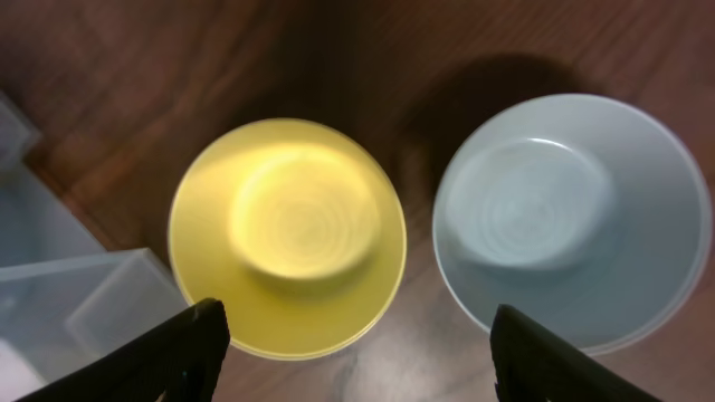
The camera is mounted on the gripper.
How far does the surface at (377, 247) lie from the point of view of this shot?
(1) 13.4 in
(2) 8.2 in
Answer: (2)
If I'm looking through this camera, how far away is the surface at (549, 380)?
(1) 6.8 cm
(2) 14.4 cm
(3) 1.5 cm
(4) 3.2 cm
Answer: (1)
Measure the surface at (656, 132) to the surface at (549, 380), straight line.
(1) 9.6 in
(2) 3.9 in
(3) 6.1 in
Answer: (3)
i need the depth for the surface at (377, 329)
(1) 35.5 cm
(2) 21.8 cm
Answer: (2)
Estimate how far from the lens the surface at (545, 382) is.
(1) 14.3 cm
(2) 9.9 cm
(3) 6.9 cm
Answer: (3)
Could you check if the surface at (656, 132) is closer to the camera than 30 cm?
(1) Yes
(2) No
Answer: (1)
